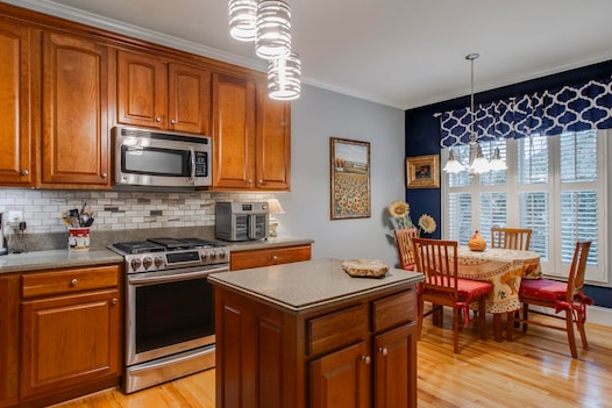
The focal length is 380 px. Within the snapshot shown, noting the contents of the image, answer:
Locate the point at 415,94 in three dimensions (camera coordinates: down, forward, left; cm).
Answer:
(-138, 486, -137)

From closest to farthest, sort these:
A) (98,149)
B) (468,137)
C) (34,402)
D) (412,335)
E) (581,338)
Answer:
1. (412,335)
2. (34,402)
3. (98,149)
4. (581,338)
5. (468,137)

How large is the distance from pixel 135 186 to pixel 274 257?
49.6 inches

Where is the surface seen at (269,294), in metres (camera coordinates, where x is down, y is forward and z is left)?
(0.34, 1.39, 0.14)

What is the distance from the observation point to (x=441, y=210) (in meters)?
4.98

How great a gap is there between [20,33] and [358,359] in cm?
272

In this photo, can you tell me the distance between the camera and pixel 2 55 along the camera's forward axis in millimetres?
2194

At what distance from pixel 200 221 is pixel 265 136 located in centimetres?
99

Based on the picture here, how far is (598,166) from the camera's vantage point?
3759 millimetres

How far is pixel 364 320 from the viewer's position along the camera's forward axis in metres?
1.52

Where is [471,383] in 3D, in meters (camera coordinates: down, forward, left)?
(1.22, 2.61, -1.12)

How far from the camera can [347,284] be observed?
1.58 metres

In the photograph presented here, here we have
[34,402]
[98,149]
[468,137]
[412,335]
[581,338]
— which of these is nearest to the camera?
[412,335]

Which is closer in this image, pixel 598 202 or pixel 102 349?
pixel 102 349

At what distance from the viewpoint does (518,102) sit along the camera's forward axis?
4231mm

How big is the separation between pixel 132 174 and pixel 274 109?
1487mm

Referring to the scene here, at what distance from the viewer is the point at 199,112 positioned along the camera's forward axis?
3.05 meters

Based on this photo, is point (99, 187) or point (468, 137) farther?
point (468, 137)

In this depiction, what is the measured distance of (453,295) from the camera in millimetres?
3142

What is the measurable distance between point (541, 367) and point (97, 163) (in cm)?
354

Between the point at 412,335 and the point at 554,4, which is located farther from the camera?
the point at 554,4

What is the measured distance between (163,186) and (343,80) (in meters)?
2.38

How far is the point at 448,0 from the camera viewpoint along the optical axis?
262 cm
